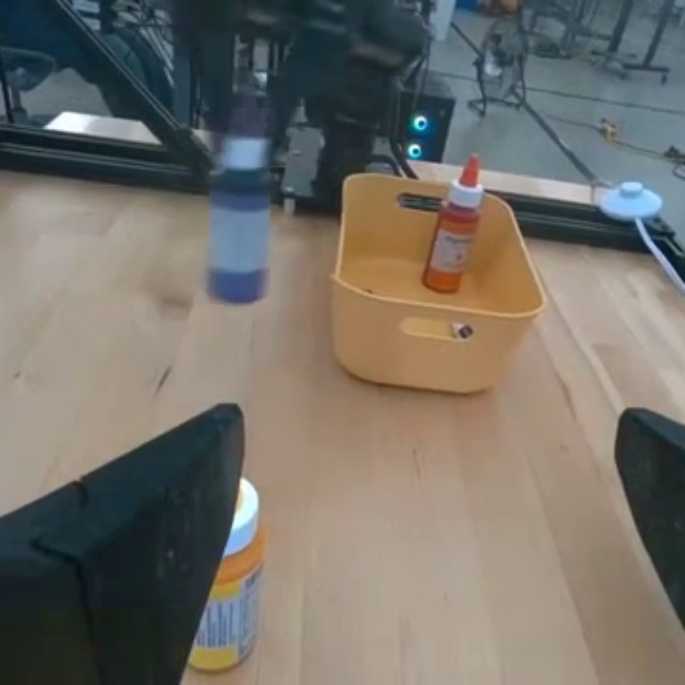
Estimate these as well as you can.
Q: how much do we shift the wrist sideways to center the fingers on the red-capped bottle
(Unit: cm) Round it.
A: Roughly 5 centimetres to the right for the red-capped bottle.
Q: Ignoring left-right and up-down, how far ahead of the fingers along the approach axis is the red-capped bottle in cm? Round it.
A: 40 centimetres ahead.
